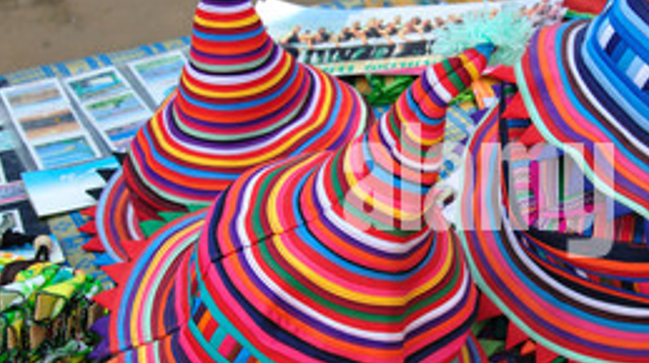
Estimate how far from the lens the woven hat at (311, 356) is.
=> Estimated at 1181 mm.
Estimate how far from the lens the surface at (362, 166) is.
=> Estimated at 1171 mm.
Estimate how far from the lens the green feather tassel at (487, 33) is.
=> Estimated at 1517 mm.
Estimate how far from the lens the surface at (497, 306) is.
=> Estimated at 1378 mm.
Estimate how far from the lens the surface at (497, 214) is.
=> Estimated at 1405 mm.
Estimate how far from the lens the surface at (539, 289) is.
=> Estimated at 1371 mm.
